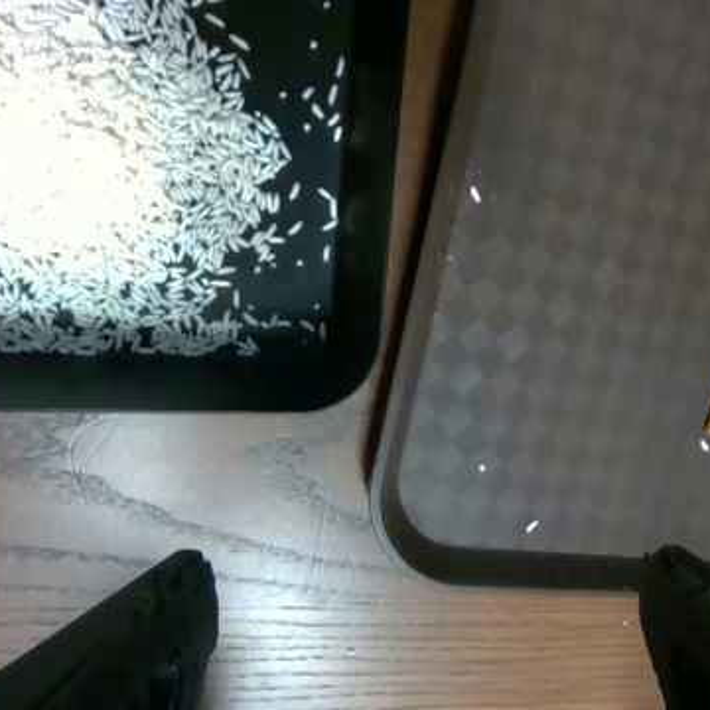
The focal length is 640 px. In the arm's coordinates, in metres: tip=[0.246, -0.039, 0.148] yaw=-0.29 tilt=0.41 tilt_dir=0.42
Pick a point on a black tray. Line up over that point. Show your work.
Black tray: pixel (306, 373)
Going straight down, the gripper lands at: (302, 386)
Error right in the image ≈ 0.004 m
Error up in the image ≈ 0.000 m
Image right, in the arm's axes = (cos(yaw), sin(yaw)) = (cos(-0.29), sin(-0.29)) = (0.958, -0.286)
Image up, in the arm's axes = (-sin(yaw), cos(yaw)) = (0.286, 0.958)
Move = error right × image right + error up × image up = 0.004 × (0.958, -0.286) + 0.000 × (0.286, 0.958) = (0.004, -0.001) m
Target = tip + move = (0.246, -0.039) + (0.004, -0.001) = (0.250, -0.040) m
Distance to move = √(0.004² + (-0.001)²) = 0.004 m
Lined up already (within 0.02 m)? 0.004 < 0.02, so yes
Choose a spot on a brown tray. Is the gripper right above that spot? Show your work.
Brown tray: pixel (639, 105)
Going straight down, the gripper lands at: (302, 386)
Error right in the image ≈ 0.140 m
Error up in the image ≈ 0.101 m
Image right, in the arm's axes = (cos(yaw), sin(yaw)) = (cos(-0.29), sin(-0.29)) = (0.958, -0.286)
Image up, in the arm's axes = (-sin(yaw), cos(yaw)) = (0.286, 0.958)
Move = error right × image right + error up × image up = 0.140 × (0.958, -0.286) + 0.101 × (0.286, 0.958) = (0.163, 0.057) m
Target = tip + move = (0.246, -0.039) + (0.163, 0.057) = (0.409, 0.018) m
Distance to move = √(0.163² + 0.057²) = 0.173 m
Lined up (within 0.02 m)? 0.173 ≥ 0.02, so no
